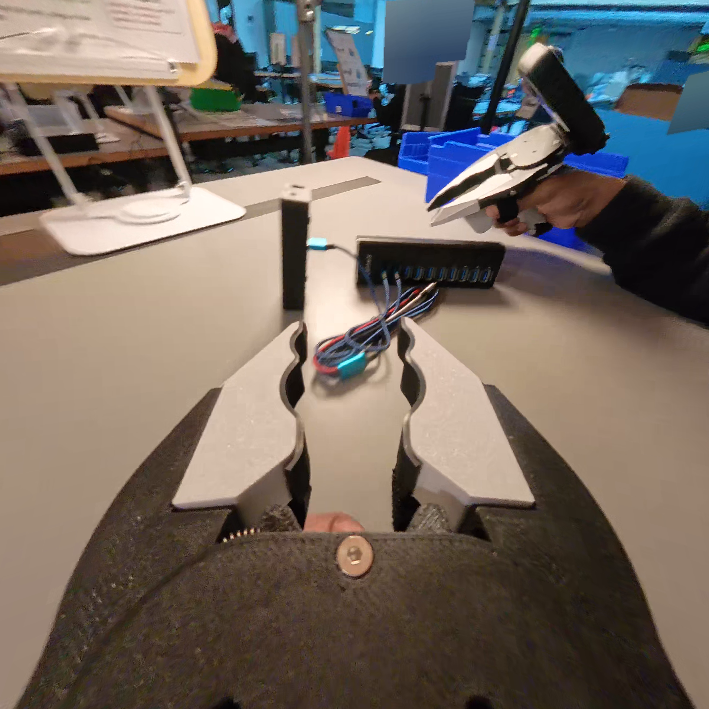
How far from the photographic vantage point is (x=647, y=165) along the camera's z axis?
64.4cm

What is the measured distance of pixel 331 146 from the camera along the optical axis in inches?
187.08

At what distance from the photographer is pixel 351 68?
7.915 feet

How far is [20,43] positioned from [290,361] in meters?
0.504

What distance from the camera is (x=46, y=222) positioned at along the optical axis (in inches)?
15.33

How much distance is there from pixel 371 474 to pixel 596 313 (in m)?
0.334

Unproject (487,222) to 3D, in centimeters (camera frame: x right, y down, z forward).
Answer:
(17.5, -17.3, 39.3)

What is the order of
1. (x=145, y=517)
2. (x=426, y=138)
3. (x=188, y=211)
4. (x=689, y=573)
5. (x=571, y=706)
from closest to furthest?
1. (x=571, y=706)
2. (x=145, y=517)
3. (x=689, y=573)
4. (x=188, y=211)
5. (x=426, y=138)

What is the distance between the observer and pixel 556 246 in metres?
0.473

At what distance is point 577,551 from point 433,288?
0.997 ft

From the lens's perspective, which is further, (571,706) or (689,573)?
(689,573)

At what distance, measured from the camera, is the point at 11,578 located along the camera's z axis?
0.466 feet

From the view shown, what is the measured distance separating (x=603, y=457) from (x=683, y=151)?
785mm

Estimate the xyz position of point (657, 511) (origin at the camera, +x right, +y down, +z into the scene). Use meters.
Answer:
(0.191, 0.099, 0.189)

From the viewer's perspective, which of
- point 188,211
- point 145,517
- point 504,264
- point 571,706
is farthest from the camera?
point 188,211

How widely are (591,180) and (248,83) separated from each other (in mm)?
4258

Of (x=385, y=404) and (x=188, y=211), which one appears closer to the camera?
(x=385, y=404)

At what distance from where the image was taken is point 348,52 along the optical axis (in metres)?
2.402

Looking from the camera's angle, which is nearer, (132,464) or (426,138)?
(132,464)

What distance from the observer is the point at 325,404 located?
0.227m

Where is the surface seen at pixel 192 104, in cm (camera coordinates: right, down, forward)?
(-97.3, -150.5, 179.7)

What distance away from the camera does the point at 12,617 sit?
13.3 cm

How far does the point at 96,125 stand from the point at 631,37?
6.543 meters
